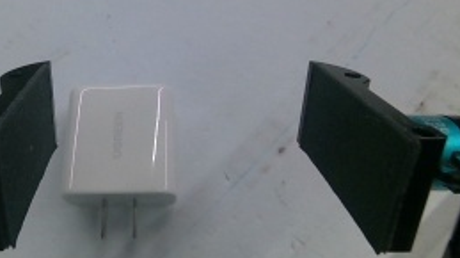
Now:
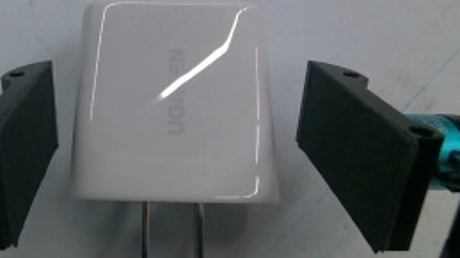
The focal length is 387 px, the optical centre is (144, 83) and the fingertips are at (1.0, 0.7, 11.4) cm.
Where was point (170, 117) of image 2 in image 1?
[114, 148]
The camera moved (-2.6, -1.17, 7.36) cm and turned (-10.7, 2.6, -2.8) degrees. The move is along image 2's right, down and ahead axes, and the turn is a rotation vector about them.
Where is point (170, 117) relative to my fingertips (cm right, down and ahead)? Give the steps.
In image 1: (114, 148)
Lens distortion: small
With the camera's turn undone = (114, 148) rotated by (10.7, -2.6, 2.8) degrees = (95, 73)
Disparity in x = 95 - 170 = -75 px
Pixels from centre = 95 - 144 = -49 px
Depth = (focal length * move right - pixels from centre * move ahead) / disparity = (387 * (-2.6) - (-49) * 7.36) / (-75) = (-1006.2 - (-360.64)) / (-75) = -645.56 / (-75) = 8.6 cm
Right of the camera = (x - centre x) * depth / focal length = (170 - 144) * 8.6 / 387 = 0.6 cm
Down from the camera = (y - centre y) * depth / focal length = (117 - 83) * 8.6 / 387 = 0.8 cm
From the fingertips = (right, down, depth) - fingertips = (0.6, 0.8, 8.6) - (1.0, 0.7, 11.4) = (-0.4, 0.1, -2.8) cm
If I closed now, would that point be between the fingertips? maybe
